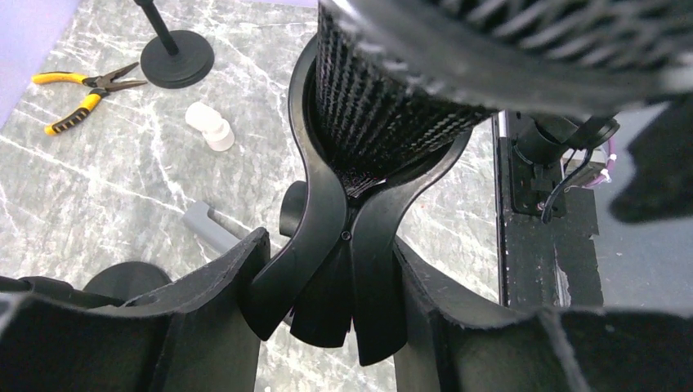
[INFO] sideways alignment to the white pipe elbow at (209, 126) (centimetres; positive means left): 17.4
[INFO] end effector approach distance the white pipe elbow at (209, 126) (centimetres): 27.8
